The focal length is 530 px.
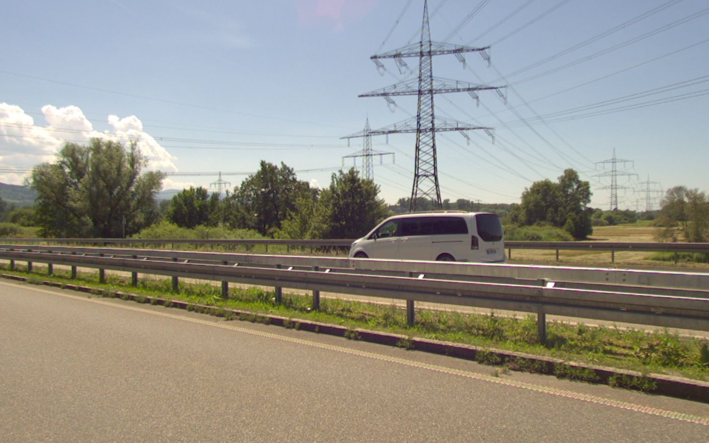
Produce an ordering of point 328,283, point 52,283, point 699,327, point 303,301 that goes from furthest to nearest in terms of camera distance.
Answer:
point 52,283, point 303,301, point 328,283, point 699,327

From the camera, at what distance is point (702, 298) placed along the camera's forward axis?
220 inches

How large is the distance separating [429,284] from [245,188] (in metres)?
70.0

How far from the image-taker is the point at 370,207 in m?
41.2

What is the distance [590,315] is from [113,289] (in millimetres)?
10840

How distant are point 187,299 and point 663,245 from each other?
1552cm

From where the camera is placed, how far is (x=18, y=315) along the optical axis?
9.68m

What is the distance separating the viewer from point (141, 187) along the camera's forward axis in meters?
74.7

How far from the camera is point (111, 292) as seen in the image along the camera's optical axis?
12.2 meters

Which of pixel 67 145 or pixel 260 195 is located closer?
pixel 260 195

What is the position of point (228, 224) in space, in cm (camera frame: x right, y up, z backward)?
(-1730, -49, -7237)

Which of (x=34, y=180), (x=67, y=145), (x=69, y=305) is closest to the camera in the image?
(x=69, y=305)

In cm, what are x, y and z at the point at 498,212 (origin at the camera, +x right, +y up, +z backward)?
(383, 24, -1400)

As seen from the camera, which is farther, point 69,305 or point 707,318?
point 69,305

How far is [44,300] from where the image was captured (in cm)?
1195

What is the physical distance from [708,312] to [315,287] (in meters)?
5.38

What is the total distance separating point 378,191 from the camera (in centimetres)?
4366

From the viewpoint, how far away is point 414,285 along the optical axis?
730 centimetres

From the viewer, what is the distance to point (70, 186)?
241 feet

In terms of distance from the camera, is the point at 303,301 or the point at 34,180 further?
the point at 34,180

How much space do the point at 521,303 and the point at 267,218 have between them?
2588 inches

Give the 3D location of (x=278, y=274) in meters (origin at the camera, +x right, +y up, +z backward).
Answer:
(-1.32, -0.89, -9.16)

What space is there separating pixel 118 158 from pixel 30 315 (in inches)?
2642
